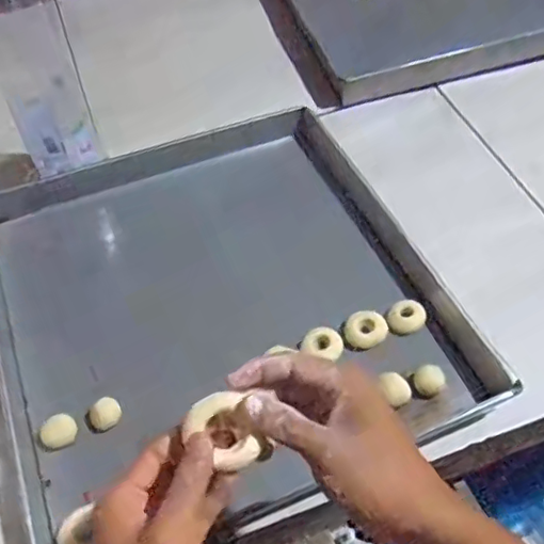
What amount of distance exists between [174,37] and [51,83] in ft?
1.725

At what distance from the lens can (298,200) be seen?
765mm

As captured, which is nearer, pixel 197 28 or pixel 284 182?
pixel 284 182

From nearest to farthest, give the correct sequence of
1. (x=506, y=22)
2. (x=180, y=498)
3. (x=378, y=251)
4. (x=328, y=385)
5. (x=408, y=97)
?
1. (x=180, y=498)
2. (x=328, y=385)
3. (x=378, y=251)
4. (x=408, y=97)
5. (x=506, y=22)

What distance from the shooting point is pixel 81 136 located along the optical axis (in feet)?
2.423

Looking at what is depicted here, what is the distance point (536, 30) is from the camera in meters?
1.018

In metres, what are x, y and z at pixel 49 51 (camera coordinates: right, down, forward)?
(-0.256, -0.254, 0.688)

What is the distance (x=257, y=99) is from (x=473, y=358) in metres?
0.771

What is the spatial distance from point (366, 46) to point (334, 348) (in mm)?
719

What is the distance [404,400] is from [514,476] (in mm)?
982

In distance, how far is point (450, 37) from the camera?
3.608ft

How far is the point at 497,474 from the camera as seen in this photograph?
141.7 centimetres

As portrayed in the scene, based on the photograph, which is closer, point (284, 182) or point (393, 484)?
point (393, 484)

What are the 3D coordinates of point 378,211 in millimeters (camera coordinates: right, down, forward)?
(124, -71, 717)

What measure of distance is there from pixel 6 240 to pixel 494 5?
87.6 cm

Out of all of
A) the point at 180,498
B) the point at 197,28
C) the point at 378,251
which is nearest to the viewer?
the point at 180,498

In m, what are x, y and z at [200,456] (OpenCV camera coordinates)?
(-0.043, 0.109, 0.361)

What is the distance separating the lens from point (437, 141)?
812 mm

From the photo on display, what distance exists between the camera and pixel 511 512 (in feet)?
4.603

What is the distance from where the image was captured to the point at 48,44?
68.3 cm

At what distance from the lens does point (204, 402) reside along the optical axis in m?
0.388

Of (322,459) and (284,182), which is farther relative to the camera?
(284,182)

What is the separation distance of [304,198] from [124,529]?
1.622ft
